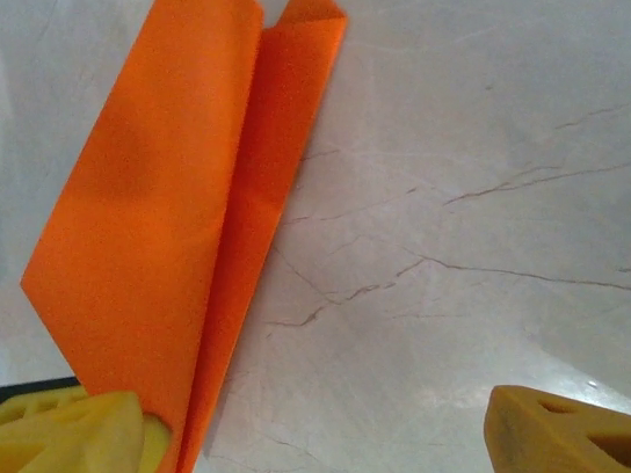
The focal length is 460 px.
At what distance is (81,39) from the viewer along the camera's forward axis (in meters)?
0.183

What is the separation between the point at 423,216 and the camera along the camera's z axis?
0.371 ft

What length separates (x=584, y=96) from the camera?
87 mm

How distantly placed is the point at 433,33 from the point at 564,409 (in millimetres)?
79

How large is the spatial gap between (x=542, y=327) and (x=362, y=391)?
0.195ft

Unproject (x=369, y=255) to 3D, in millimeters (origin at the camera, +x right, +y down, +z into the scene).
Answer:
(15, 5, 126)

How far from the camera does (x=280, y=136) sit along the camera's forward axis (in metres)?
0.129

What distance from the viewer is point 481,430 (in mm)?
119

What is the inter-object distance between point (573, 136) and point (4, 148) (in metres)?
0.293

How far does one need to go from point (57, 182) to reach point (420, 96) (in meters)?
0.201

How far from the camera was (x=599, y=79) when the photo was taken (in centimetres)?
8.5

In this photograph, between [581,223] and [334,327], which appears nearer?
[581,223]

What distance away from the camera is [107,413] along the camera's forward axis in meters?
0.079

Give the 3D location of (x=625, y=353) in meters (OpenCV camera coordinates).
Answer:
(0.064, 0.024, 0.094)

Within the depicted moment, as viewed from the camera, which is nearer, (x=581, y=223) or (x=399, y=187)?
(x=581, y=223)

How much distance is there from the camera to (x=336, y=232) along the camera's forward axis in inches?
5.13

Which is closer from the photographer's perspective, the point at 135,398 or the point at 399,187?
the point at 135,398

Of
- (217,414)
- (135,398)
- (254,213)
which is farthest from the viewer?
(217,414)

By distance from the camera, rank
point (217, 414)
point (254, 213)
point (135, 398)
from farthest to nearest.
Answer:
1. point (217, 414)
2. point (254, 213)
3. point (135, 398)

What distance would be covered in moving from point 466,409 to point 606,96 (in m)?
0.081

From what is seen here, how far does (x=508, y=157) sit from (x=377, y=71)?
0.122ft

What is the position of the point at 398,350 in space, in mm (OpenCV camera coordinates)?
(23, 32, 128)

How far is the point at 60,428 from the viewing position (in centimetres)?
7.3
